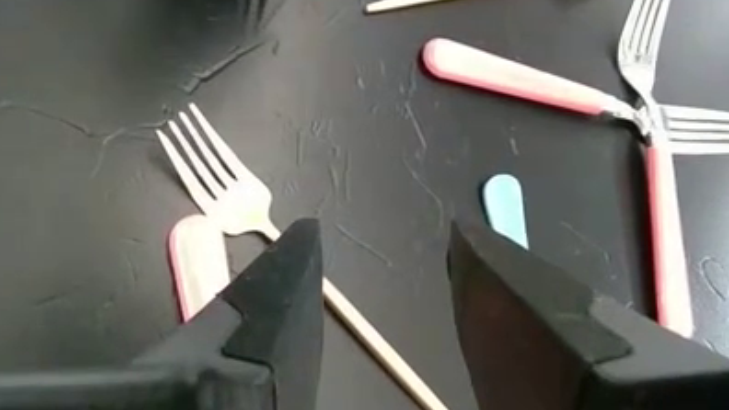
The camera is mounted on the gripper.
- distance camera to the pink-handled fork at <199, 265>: 0.211 m
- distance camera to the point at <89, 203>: 0.203 m
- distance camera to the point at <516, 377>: 0.080 m
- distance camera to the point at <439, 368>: 0.249 m
